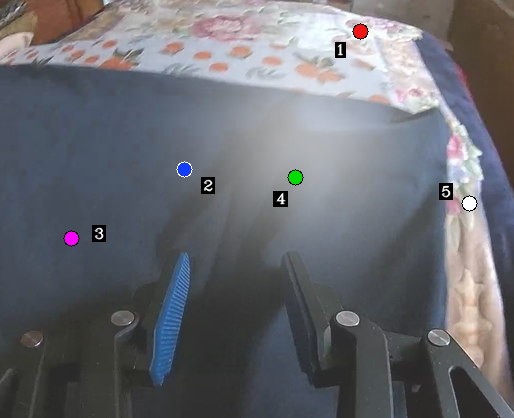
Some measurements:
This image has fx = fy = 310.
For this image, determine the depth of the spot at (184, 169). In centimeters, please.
16.1 centimetres
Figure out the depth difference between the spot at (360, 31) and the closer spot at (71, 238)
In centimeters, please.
79.7 centimetres
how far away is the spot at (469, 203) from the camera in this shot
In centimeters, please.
50.0 centimetres
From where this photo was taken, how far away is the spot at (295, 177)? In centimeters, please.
14.6 centimetres
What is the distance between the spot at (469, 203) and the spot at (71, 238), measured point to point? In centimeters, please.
61.3 centimetres
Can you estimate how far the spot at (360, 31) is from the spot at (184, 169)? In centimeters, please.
105.5 centimetres
